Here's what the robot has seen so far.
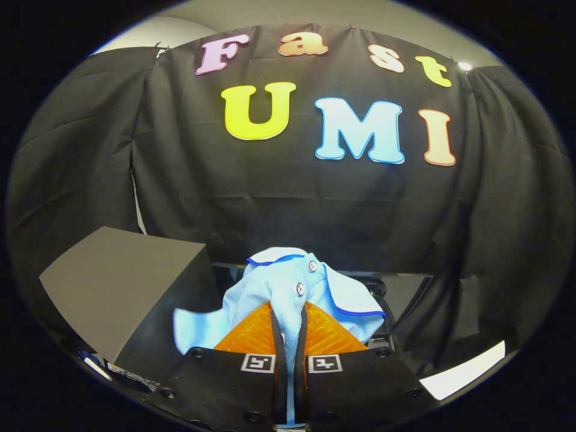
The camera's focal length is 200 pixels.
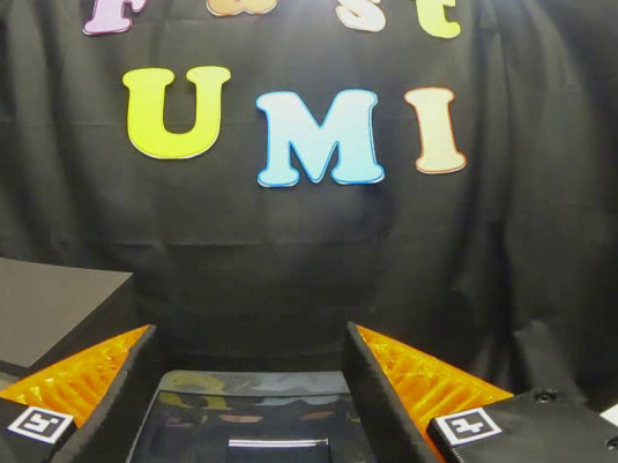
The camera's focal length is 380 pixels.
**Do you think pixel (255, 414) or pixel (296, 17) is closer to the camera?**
Looking at pixel (255, 414) and pixel (296, 17), what sits nearer the lens is pixel (255, 414).

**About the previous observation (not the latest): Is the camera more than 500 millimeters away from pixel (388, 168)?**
Yes.

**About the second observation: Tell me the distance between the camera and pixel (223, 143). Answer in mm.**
Judging by eye, pixel (223, 143) is 1027 millimeters from the camera.

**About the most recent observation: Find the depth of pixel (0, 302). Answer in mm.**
Seen from the camera, pixel (0, 302) lies at a depth of 335 millimeters.

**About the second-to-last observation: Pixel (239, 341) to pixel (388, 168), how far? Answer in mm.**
A straight line from pixel (239, 341) to pixel (388, 168) would be 804 millimeters long.

